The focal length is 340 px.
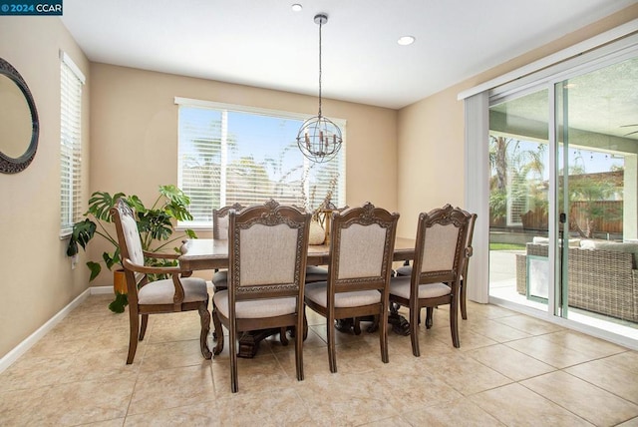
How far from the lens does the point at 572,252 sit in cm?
317

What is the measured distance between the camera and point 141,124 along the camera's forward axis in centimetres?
416

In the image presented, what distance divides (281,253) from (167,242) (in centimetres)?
272

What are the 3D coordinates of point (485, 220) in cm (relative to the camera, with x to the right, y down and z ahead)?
(197, 9, 397)

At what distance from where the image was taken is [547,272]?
3391 millimetres

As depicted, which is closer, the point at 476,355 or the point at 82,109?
the point at 476,355

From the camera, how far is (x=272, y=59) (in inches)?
151

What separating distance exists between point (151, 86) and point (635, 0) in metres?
4.83

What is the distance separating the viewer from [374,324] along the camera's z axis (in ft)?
9.84

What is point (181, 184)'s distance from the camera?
438 cm

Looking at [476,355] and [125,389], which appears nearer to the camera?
[125,389]

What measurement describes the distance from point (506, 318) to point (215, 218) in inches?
124

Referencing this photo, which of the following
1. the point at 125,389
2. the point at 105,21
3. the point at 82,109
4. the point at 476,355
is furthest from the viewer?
the point at 82,109

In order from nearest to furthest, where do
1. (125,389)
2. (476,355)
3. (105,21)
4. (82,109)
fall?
(125,389) < (476,355) < (105,21) < (82,109)

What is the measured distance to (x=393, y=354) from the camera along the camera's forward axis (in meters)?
2.51

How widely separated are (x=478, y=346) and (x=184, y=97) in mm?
4282

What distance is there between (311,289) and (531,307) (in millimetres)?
2537

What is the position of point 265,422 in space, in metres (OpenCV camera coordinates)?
(-0.27, 1.04, 1.68)

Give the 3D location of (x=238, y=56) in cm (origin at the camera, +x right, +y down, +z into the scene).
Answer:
(-90, -176, 377)

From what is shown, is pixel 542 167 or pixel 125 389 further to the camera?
pixel 542 167

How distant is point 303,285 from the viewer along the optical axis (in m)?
2.10

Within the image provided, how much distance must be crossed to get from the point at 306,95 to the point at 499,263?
3452 mm

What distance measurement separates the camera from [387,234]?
2.32 meters
